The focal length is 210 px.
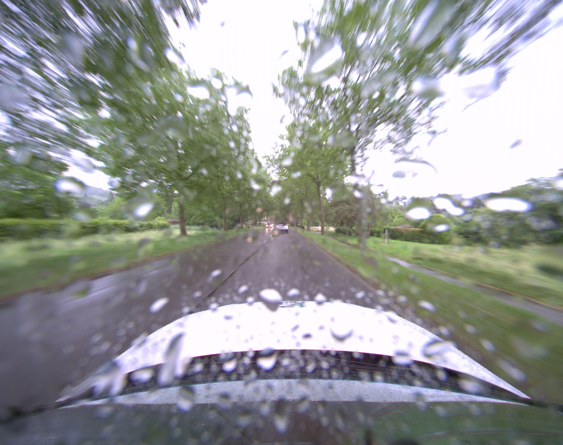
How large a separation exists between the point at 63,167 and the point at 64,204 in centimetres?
2049

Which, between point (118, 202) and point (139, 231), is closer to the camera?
point (139, 231)

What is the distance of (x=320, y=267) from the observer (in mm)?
7244

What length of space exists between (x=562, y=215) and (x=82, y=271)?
39.3m

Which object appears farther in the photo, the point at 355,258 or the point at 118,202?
the point at 118,202

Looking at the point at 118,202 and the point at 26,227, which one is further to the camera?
the point at 118,202

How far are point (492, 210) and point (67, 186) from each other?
51325 millimetres

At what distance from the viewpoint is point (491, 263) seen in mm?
10571

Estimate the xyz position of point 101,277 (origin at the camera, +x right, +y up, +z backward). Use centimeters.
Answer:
(-546, -165, -626)

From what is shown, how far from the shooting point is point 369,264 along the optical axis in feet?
23.1

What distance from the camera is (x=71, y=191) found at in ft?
85.9

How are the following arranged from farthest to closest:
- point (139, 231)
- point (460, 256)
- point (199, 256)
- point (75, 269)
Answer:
point (139, 231)
point (460, 256)
point (199, 256)
point (75, 269)

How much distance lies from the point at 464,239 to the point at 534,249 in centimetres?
974

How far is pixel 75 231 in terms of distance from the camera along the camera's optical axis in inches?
894

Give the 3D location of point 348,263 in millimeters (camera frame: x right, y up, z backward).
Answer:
(2203, -1451, -7362)

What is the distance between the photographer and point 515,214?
76.6 feet

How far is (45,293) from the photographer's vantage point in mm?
4727

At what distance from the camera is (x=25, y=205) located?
22933 mm

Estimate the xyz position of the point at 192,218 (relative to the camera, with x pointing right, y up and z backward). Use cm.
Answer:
(-2484, 82, -5657)

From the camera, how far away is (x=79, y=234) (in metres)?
23.2

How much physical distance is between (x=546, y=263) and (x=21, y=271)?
20.7 m

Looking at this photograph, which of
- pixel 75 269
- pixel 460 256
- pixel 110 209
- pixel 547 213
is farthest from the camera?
pixel 110 209

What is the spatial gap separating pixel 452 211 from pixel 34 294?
279 feet
